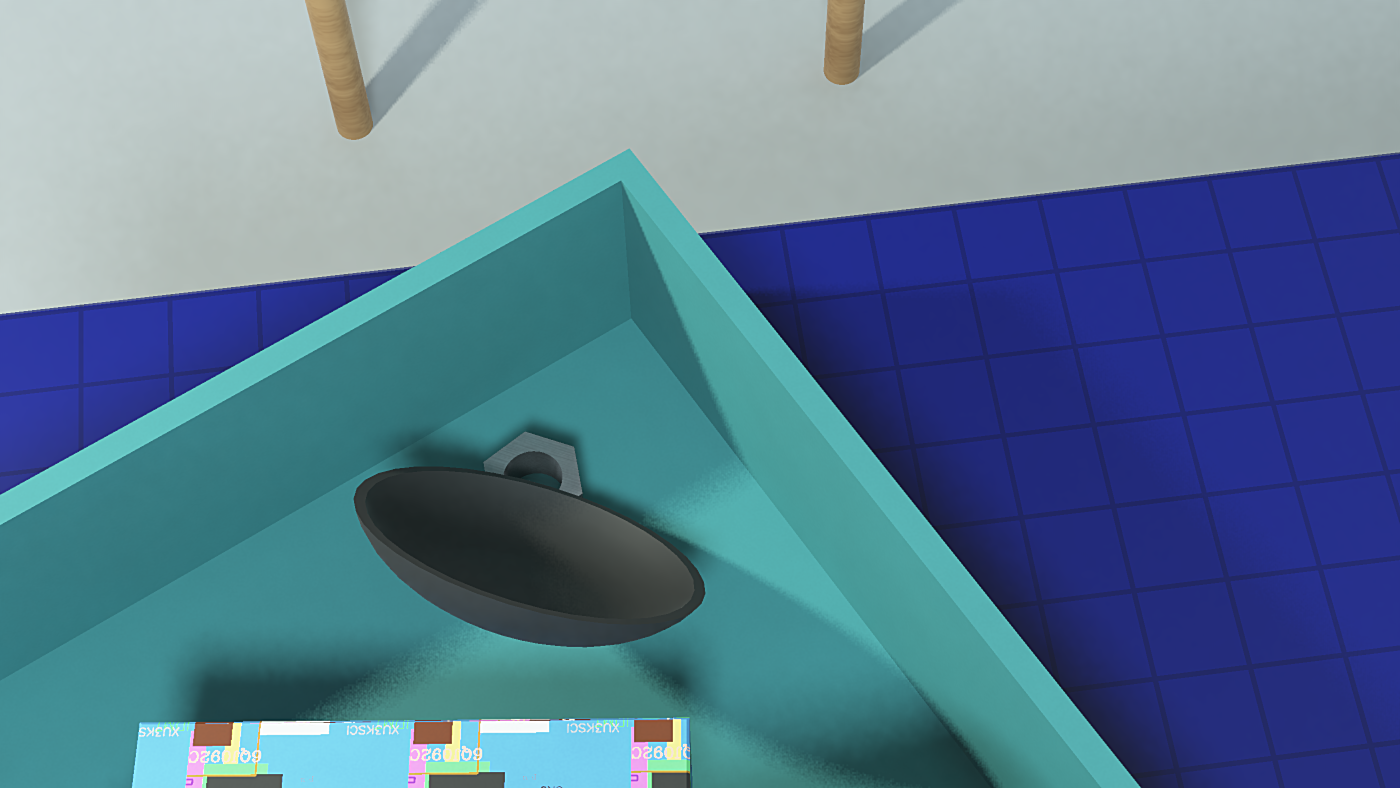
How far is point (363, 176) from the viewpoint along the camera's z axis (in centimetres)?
177.1

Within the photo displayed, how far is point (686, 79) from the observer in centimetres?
181.2

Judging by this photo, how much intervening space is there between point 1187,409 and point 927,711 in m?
0.12

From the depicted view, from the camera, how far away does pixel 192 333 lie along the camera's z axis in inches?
27.19

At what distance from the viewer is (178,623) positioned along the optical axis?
642mm

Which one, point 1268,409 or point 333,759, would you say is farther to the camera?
point 1268,409

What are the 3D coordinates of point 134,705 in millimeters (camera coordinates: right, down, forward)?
(-153, 84, 630)

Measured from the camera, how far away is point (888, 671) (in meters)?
0.63

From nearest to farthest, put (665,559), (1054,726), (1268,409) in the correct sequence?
1. (1054,726)
2. (665,559)
3. (1268,409)

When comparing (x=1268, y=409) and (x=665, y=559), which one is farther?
(x=1268, y=409)

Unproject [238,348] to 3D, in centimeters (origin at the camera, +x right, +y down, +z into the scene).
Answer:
(-13.7, -1.3, 68.8)

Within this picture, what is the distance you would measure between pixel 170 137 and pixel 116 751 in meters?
1.23

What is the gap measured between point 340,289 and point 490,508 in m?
0.10

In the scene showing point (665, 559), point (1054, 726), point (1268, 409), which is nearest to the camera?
point (1054, 726)

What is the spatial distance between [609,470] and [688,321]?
54 millimetres

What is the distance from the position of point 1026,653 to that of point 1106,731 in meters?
0.08

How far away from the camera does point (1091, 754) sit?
54.4cm

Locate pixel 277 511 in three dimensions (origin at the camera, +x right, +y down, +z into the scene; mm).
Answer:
(-119, 33, 652)

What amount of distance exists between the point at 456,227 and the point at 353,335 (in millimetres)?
1150

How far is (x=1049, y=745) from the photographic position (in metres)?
0.56

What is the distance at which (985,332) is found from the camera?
2.256 ft

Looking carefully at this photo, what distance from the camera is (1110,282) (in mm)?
695
